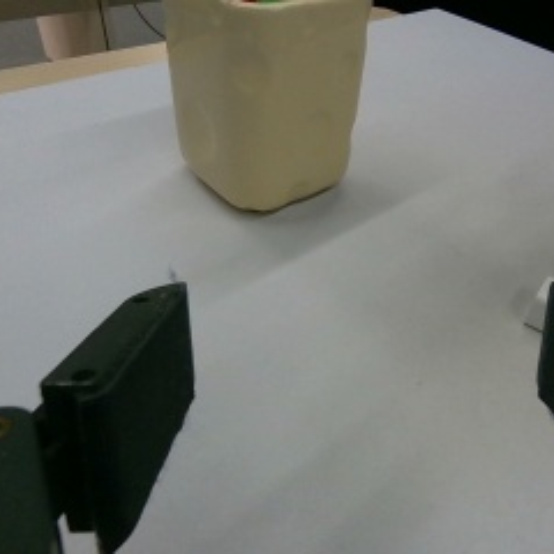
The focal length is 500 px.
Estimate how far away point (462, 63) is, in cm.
49.6
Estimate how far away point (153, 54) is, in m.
0.49
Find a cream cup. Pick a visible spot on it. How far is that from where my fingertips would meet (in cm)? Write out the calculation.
Where the fingertips would meet: at (368, 310), depth ≈ 11.4 cm
Cream cup: at (268, 98), depth ≈ 22.9 cm
Ahead = object depth − fingertip depth = 22.9 − 11.4 = 11.5 cm
Right of the fingertips ≈ -3.5 cm
Down from the fingertips ≈ -8.9 cm
Total distance = √(ahead² + right² + down²) = √(11.5² + (-3.5)² + (-8.9)²) = 15.0 cm
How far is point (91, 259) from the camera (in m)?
0.25
